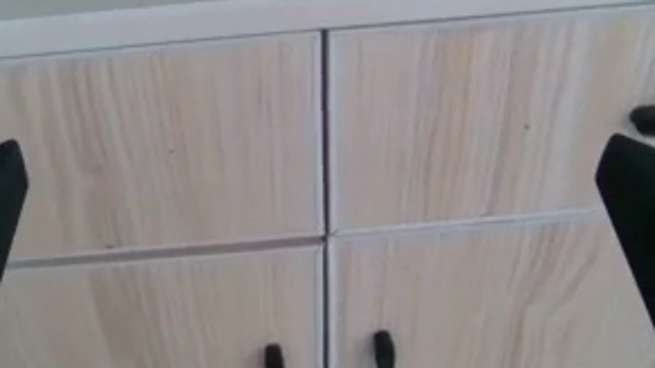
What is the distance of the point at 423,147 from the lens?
43.0cm

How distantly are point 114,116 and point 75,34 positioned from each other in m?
0.050

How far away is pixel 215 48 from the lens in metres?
0.360

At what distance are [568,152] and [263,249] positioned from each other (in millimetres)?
193

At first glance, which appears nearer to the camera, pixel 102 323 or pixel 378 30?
pixel 378 30

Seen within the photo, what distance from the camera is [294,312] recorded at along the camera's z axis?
502 mm

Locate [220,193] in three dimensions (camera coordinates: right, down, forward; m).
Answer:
(-0.063, 0.005, 0.422)

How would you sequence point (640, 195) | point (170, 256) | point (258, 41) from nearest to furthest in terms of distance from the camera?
1. point (640, 195)
2. point (258, 41)
3. point (170, 256)

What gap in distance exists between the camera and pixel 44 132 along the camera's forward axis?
373mm

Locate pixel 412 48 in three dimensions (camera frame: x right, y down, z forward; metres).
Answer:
(0.042, -0.069, 0.383)

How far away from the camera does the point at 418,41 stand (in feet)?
1.249

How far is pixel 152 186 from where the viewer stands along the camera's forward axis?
16.10 inches

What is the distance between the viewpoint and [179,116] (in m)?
0.382

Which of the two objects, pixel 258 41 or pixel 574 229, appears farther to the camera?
pixel 574 229

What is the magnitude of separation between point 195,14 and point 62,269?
193mm

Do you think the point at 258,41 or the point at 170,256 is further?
the point at 170,256

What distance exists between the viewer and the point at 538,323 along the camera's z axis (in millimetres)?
568

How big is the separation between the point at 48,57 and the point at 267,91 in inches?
4.32

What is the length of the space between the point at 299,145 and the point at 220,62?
71mm

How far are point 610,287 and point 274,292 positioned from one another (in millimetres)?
248

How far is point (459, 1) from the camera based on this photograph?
0.369 m

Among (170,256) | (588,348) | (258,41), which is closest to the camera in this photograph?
(258,41)

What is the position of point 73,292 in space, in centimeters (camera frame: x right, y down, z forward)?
(-16.2, 6.9, 45.5)
